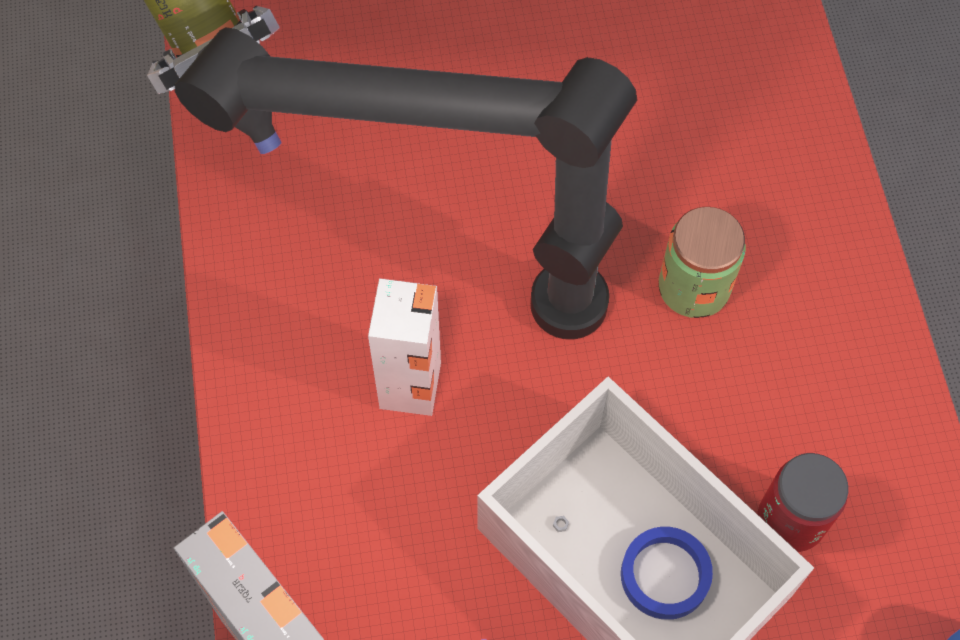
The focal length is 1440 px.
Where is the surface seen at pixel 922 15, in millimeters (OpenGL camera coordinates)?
(928, 638, -3020)

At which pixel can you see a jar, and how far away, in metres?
[701, 262], 1.648 metres

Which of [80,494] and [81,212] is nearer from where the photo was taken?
[80,494]

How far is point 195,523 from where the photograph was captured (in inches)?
100.05

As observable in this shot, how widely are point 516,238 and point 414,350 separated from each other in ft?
1.060

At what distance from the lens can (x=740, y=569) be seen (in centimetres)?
162.4

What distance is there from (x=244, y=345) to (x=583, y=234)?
18.03 inches

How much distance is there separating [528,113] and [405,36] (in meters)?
0.608

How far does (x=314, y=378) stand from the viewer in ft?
5.662

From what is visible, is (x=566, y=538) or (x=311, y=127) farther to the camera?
(x=311, y=127)

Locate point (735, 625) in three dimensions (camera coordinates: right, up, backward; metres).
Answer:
(0.283, -0.339, -1.597)

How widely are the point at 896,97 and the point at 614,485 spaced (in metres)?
1.580

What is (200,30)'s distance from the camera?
1.673 m

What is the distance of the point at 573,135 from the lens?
136.2 centimetres

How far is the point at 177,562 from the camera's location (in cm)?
251.1

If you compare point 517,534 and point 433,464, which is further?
point 433,464

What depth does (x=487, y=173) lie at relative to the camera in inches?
72.79

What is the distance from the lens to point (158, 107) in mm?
2915
